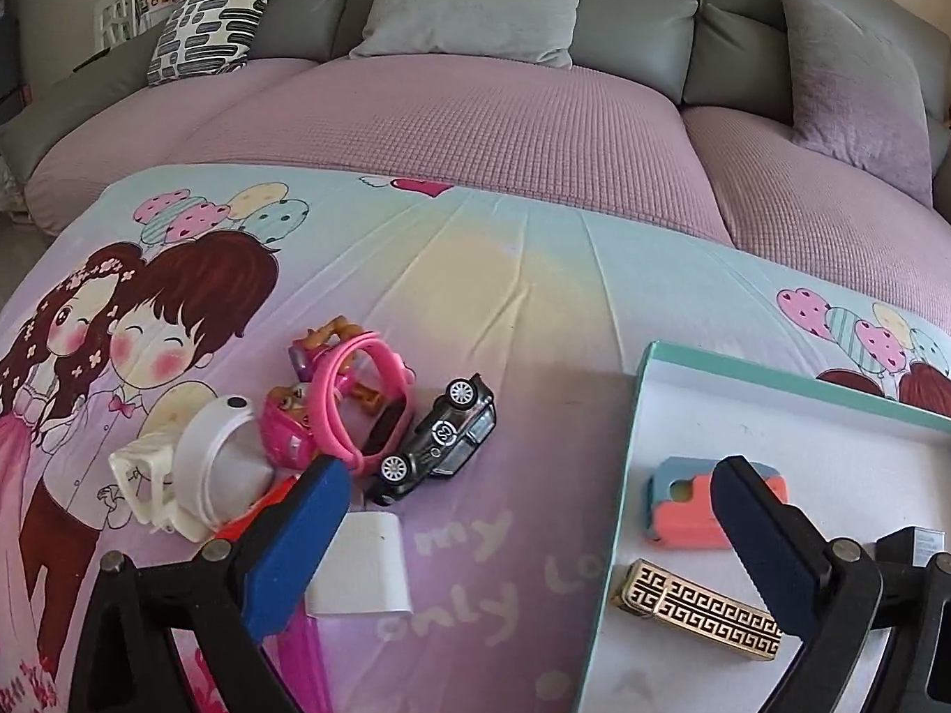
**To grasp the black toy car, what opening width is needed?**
25 millimetres

